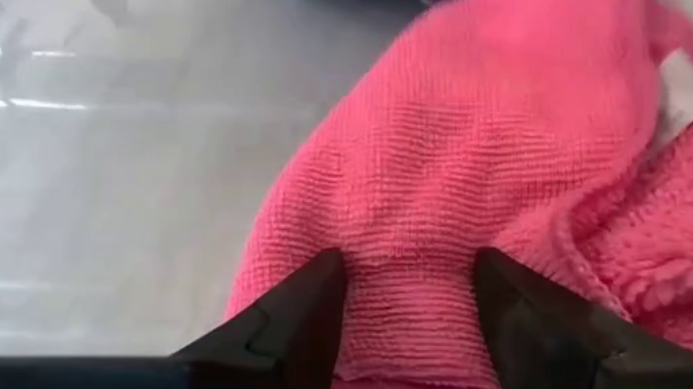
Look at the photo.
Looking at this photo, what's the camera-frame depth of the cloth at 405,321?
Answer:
9.7 centimetres.
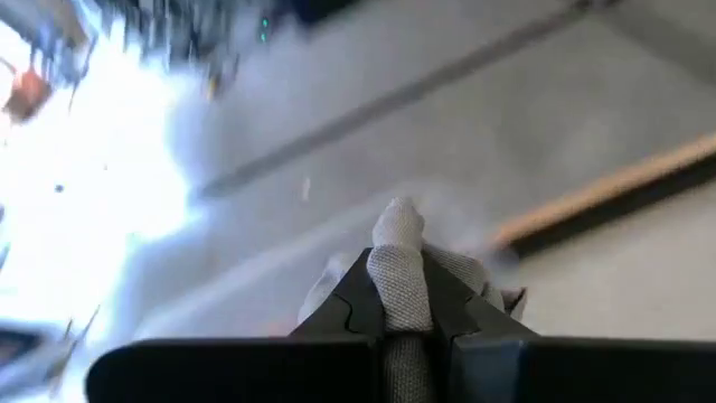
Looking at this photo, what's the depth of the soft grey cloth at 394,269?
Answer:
8.1 centimetres.
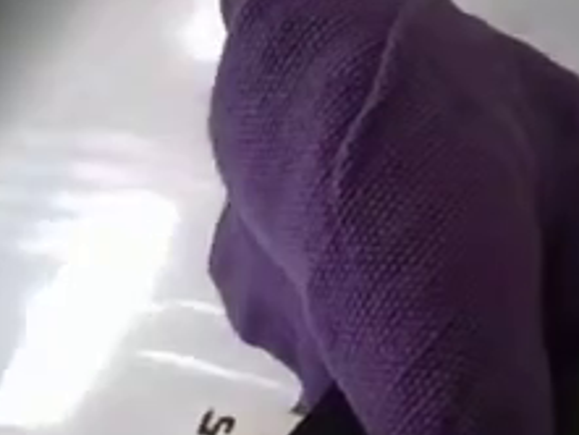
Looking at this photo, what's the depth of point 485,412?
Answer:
7.0 centimetres.
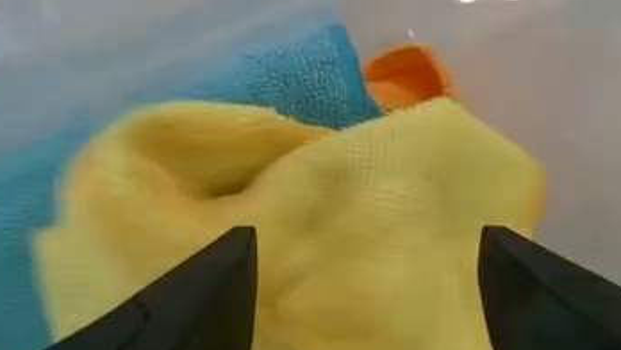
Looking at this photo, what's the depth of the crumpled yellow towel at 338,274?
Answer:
14.0 centimetres.
